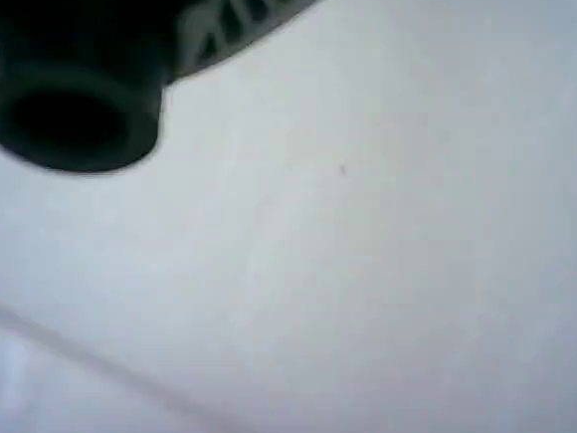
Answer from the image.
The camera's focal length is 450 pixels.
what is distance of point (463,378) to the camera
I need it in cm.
25.7
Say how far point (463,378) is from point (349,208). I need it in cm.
11.6
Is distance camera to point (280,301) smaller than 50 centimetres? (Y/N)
Y.
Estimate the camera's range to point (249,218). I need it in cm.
23.8
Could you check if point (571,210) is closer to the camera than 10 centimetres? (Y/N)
N.
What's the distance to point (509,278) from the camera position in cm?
24.4
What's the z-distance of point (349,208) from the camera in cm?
23.6
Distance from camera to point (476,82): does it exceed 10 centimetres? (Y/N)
Y.
